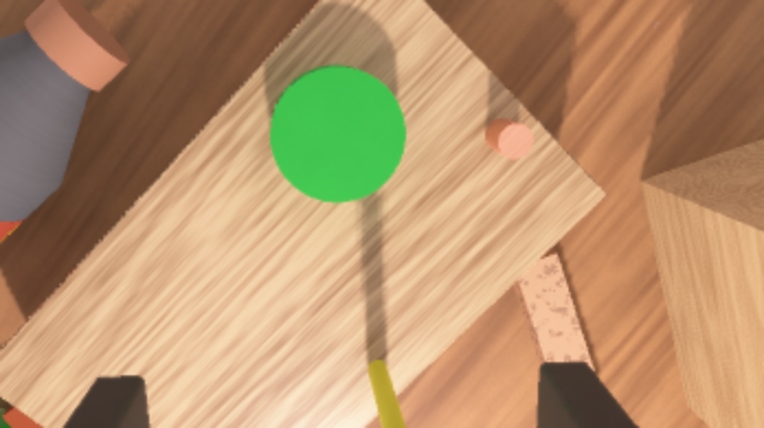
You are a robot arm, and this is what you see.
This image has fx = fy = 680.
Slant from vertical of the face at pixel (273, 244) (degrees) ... 90
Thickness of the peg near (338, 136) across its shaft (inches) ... 1.6
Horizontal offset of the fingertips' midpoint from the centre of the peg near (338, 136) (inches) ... 1.8
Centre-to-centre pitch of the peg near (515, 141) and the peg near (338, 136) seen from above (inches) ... 2.1
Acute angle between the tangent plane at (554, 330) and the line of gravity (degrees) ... 90
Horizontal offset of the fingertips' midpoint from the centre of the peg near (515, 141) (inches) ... 2.8
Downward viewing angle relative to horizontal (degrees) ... 73
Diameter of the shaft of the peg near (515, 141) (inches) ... 0.4
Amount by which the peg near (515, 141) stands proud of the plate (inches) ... 0.6
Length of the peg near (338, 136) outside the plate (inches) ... 0.5
